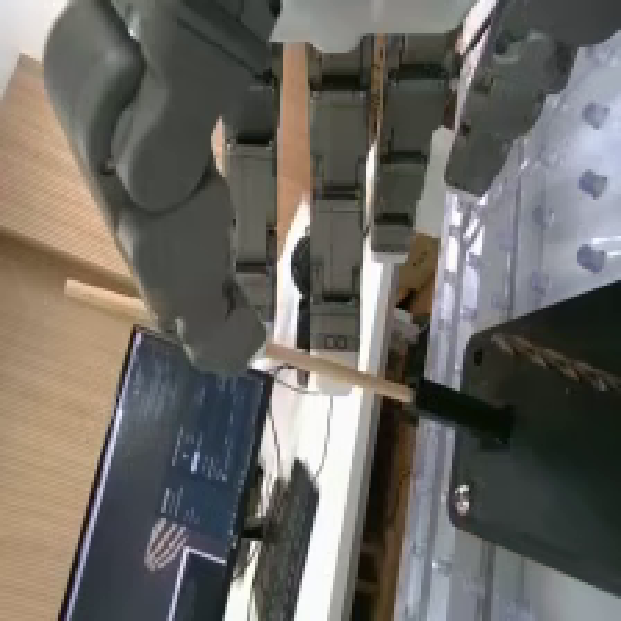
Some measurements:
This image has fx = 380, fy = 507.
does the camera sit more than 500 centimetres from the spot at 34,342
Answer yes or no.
No.
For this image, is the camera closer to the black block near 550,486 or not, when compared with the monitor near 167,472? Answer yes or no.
Yes.
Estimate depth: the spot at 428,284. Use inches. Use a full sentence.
The estimated depth of the spot at 428,284 from the camera is 80.4 inches.
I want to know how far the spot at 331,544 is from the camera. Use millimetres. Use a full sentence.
In this image, the depth of the spot at 331,544 is roughly 522 millimetres.
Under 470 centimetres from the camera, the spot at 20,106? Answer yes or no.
Yes.
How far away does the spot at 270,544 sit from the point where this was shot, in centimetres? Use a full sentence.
From the lens, the spot at 270,544 is about 81.2 centimetres away.
